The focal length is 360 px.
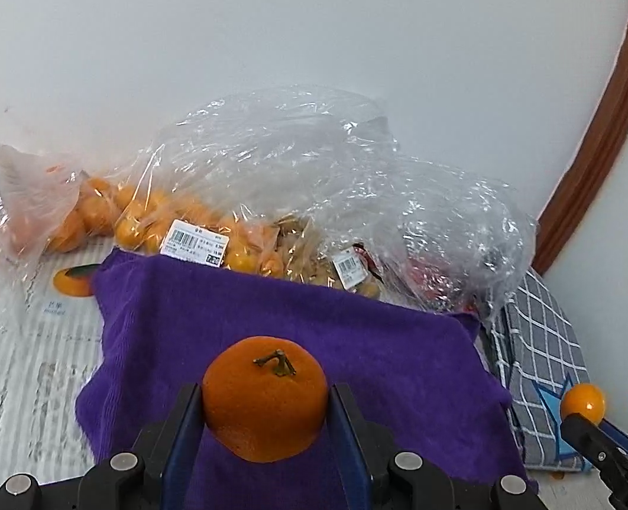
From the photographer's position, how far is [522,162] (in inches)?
21.37

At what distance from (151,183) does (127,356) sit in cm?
18.6

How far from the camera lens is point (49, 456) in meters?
0.146

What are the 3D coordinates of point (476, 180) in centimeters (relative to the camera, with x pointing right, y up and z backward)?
(16.3, 7.7, -33.3)

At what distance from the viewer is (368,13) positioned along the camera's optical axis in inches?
13.51

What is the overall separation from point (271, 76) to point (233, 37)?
0.198 ft

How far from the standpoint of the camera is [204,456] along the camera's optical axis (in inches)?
7.55

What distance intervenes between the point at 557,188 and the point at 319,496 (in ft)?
2.292

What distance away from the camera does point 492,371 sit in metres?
0.387

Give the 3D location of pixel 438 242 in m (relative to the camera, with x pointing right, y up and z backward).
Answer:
(0.147, 0.017, -0.414)

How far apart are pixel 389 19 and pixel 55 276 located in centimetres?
43.5

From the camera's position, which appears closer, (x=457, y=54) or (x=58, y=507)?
(x=58, y=507)

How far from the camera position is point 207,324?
0.272 meters

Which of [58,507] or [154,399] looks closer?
[58,507]

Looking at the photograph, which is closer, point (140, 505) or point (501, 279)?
point (140, 505)

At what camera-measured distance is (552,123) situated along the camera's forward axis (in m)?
0.507

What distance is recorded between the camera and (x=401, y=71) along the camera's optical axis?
1.305ft

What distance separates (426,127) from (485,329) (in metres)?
0.278

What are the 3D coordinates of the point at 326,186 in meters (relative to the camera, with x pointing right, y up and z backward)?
(0.015, 0.075, -0.393)

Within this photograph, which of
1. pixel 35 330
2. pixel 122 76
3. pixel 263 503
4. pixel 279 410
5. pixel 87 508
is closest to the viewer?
pixel 87 508

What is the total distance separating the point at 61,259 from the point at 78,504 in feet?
0.941

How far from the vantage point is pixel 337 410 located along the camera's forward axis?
0.098m

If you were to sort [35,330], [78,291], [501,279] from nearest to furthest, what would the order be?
[35,330] < [78,291] < [501,279]
